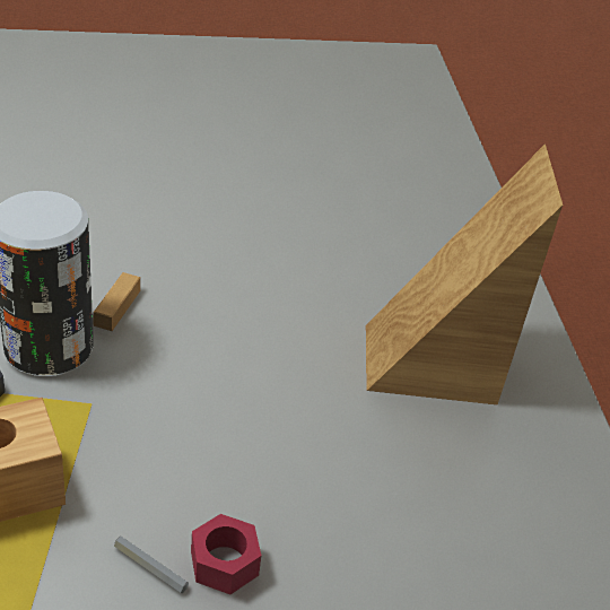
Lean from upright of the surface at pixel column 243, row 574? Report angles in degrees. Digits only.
1
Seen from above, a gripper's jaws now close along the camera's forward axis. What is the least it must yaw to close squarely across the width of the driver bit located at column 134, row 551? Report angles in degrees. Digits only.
33
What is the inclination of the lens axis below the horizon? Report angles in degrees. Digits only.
39
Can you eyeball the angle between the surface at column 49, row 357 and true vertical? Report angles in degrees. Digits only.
0
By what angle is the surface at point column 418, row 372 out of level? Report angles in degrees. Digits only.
90
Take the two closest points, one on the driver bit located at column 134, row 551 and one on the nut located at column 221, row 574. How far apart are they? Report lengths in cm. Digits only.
0.5
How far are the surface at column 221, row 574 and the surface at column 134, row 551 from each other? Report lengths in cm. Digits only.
5.7
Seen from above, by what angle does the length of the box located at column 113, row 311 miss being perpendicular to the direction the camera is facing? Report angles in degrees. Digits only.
74
